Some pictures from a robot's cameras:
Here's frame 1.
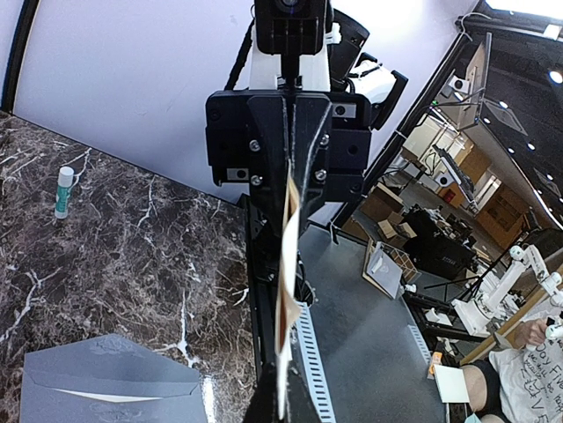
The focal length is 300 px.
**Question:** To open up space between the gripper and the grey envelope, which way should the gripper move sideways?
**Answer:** Right.

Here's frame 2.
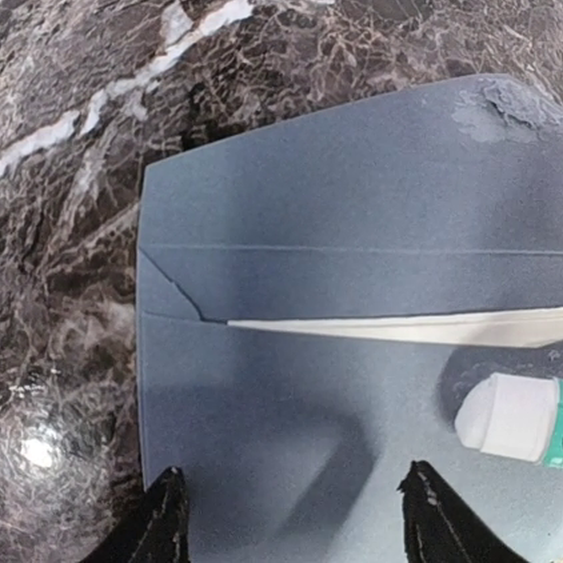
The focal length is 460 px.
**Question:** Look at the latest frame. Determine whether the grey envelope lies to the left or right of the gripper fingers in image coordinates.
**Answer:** Right.

